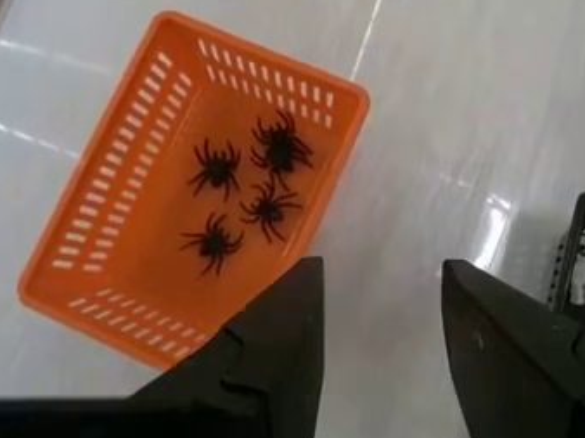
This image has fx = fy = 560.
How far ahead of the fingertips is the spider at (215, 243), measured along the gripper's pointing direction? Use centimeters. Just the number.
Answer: 17.7
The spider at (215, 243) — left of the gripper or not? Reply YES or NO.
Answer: YES.
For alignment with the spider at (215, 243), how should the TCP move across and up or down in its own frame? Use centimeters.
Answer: 7.5 left, 7.7 down
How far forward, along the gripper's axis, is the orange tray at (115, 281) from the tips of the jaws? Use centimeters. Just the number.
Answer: 16.8
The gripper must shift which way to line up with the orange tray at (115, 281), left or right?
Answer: left
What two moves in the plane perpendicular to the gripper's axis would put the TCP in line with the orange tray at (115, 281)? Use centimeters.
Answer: 12.8 left, 9.5 down
